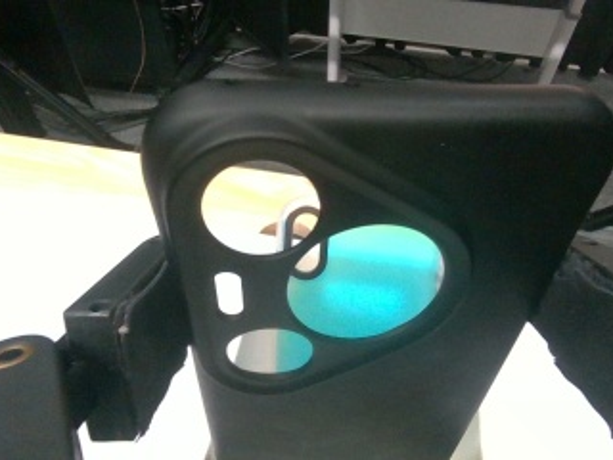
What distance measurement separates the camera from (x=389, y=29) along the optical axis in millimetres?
1437

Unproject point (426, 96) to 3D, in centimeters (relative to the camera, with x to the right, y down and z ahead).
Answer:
(1.8, -2.0, 6.2)

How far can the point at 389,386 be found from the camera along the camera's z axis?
9.1 centimetres

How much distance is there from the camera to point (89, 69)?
142.0 centimetres

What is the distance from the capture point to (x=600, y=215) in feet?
3.534

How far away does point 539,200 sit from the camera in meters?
0.069

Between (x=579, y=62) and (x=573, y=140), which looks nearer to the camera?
(x=573, y=140)

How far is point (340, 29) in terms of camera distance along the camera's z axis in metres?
1.463

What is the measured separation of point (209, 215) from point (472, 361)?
30.9 cm

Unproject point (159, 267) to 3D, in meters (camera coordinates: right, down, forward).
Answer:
(-0.028, 0.007, 0.080)

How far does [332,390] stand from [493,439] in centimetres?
18.4

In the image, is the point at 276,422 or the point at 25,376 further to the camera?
the point at 276,422

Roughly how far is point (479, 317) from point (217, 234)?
0.886ft

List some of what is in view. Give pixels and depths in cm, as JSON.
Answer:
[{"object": "black phone case", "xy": [393, 123], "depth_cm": 6.1}]

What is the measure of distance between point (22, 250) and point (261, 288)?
0.318 metres

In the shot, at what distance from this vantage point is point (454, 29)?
1.380m

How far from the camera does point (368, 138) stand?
0.203ft

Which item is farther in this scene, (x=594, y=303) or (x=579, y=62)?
(x=579, y=62)
